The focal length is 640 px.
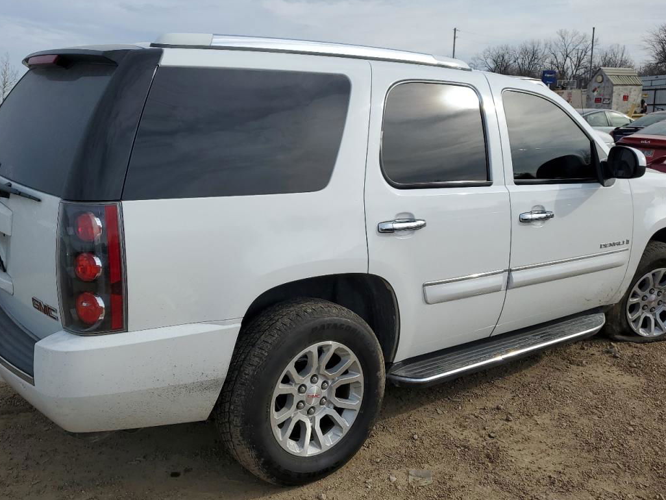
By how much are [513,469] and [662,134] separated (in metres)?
9.96

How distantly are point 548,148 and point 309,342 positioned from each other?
6.71ft

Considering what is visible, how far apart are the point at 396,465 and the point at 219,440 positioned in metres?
0.88

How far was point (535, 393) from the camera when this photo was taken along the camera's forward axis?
13.2 feet

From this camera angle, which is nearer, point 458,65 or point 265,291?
point 265,291

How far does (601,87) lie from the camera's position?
38642 millimetres

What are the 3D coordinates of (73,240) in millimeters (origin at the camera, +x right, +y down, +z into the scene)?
(-954, -35, 2342)

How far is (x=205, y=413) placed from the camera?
2.70 metres

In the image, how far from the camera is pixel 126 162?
2401 mm

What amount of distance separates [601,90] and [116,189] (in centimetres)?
4109

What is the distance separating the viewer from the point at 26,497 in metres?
2.90

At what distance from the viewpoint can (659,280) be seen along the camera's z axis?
4.78 m

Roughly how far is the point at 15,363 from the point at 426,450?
201cm

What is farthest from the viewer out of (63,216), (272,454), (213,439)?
(213,439)

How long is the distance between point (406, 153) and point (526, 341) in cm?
144

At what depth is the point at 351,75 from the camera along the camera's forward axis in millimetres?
3063

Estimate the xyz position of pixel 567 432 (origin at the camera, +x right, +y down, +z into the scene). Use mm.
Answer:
(1276, 993, 3541)

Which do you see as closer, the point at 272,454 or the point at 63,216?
the point at 63,216

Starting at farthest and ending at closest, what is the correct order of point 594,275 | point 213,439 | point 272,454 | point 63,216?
point 594,275 > point 213,439 > point 272,454 > point 63,216

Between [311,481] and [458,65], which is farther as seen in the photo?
[458,65]

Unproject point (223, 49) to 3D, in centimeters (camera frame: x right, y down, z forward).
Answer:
(-47, -86, 272)

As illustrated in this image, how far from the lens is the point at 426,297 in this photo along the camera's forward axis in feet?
10.7

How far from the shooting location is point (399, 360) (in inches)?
132
